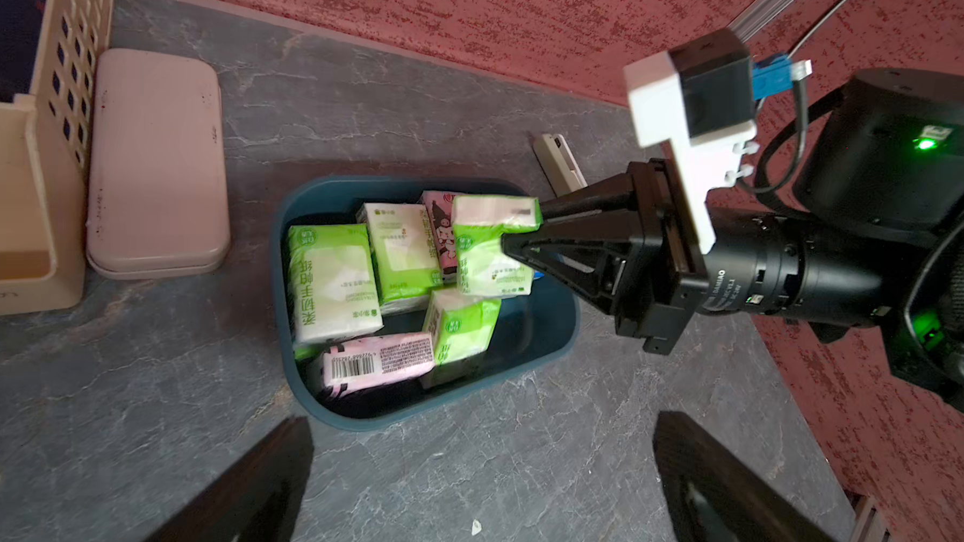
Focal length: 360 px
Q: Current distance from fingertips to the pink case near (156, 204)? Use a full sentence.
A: The pink case near (156, 204) is located 26.0cm from the end effector's fingertips.
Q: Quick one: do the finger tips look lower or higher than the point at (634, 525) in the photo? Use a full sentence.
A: In the photo, the finger tips appear higher than the point at (634, 525).
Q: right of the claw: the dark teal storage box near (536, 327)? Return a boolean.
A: True
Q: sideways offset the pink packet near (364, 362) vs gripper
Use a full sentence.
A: The lateral move that lines the hand up with the pink packet near (364, 362) is 7.5cm to the left.
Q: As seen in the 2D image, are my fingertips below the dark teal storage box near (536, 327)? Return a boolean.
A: True.
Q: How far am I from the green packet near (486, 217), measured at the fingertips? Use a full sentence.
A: The separation between the fingertips and the green packet near (486, 217) measures 13.5cm.
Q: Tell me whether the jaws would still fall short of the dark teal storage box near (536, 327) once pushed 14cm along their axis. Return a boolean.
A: True
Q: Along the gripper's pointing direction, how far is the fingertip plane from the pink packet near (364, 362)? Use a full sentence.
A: The remaining forward travel before the fingers are even with the pink packet near (364, 362) is 10.6cm.
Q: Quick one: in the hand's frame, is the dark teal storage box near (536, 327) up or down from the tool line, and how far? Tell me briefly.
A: You'd move 16.2cm down.
